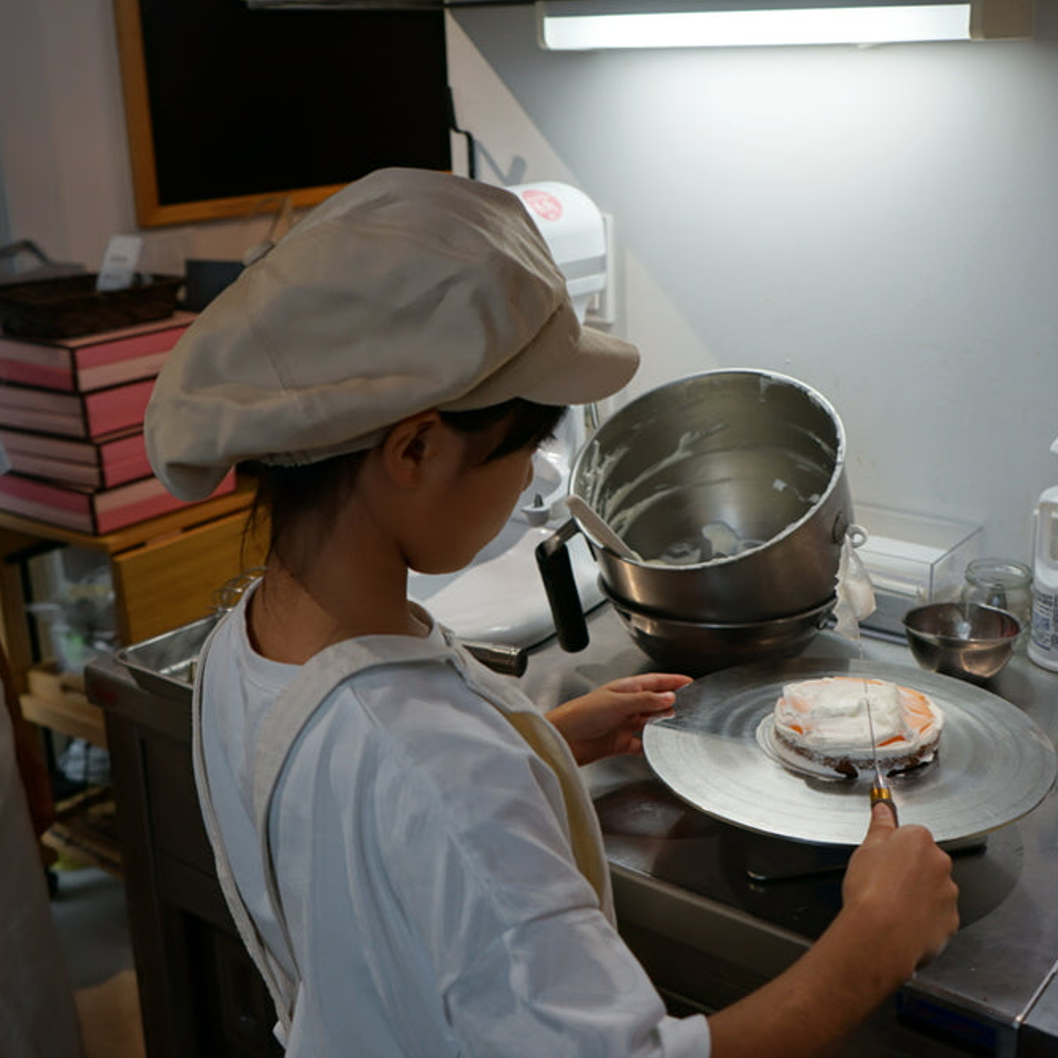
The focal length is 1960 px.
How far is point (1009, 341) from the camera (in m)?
1.942
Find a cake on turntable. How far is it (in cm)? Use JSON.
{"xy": [831, 800], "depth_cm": 154.7}
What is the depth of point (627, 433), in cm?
194.1
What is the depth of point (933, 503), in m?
2.040
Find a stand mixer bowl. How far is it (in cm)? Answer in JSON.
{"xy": [714, 500], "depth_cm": 196.4}
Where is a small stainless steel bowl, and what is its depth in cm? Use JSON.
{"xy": [719, 638], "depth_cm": 175.7}
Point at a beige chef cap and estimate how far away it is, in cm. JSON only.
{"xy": [373, 332], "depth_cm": 120.3}
